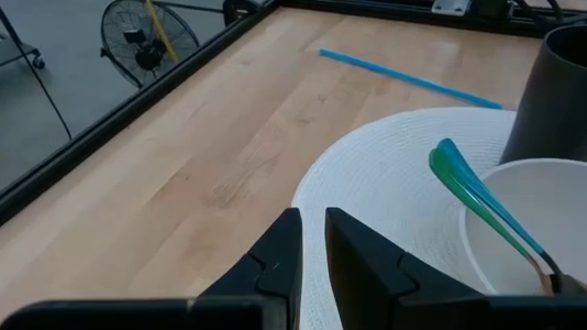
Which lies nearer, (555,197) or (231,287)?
(231,287)

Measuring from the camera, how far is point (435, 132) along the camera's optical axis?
15.36 inches

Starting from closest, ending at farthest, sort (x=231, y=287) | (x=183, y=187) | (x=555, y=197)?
(x=231, y=287) < (x=555, y=197) < (x=183, y=187)

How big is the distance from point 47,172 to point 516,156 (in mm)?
448

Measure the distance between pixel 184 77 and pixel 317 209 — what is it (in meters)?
0.301

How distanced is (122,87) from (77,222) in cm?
208.1

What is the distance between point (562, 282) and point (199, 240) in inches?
10.39

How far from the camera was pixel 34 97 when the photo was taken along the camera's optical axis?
210.9cm

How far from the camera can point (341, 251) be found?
88 mm

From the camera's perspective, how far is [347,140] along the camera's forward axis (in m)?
0.388

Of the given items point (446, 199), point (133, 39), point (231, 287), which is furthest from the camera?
point (133, 39)

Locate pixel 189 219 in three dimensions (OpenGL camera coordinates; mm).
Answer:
(-96, -50, -324)

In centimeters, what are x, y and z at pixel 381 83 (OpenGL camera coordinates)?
(11.6, 10.8, -47.3)

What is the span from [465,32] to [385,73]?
0.182 meters

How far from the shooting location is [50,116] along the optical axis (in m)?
1.960

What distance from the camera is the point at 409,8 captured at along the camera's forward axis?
1.973 ft

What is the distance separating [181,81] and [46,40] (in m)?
3.006

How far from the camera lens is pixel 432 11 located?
581mm

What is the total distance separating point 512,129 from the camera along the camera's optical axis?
1.027 feet

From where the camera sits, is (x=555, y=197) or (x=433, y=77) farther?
(x=433, y=77)

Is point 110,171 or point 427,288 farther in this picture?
point 110,171

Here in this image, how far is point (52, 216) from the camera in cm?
33.4

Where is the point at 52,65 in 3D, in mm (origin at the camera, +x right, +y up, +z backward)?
(-1706, 703, -2405)
